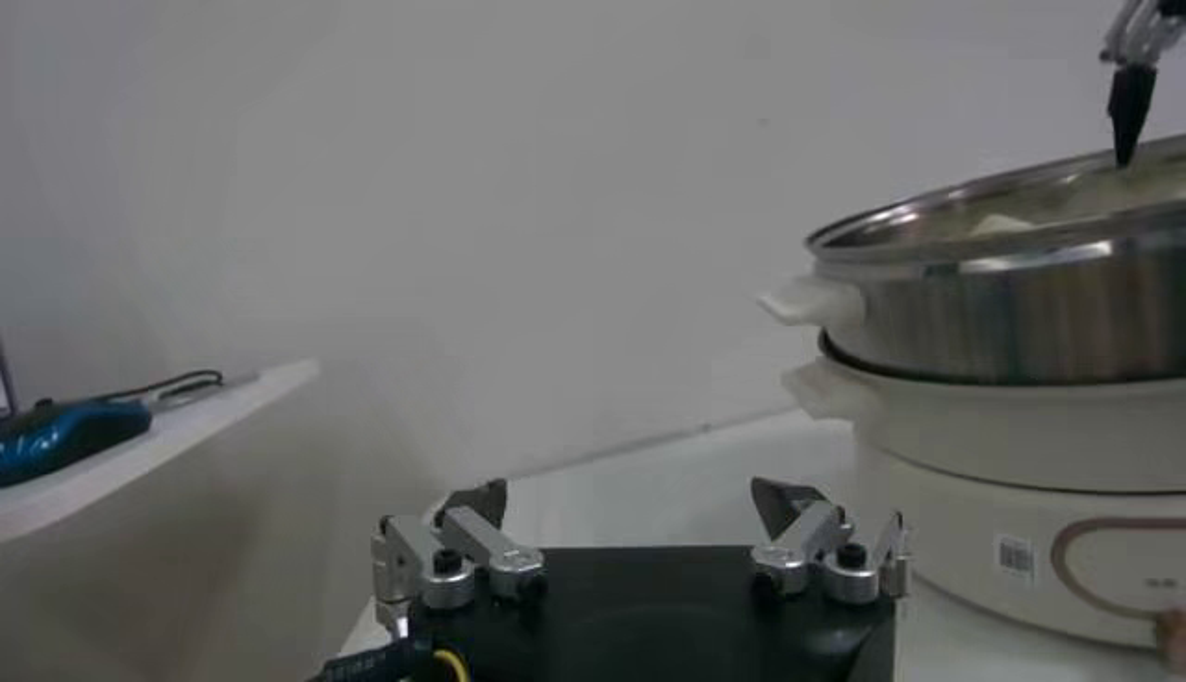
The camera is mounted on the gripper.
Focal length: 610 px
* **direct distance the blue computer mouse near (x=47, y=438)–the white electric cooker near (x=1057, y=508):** 578 millimetres
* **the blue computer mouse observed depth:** 381 millimetres
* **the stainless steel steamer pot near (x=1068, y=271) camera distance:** 253 millimetres
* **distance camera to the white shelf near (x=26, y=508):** 314 millimetres
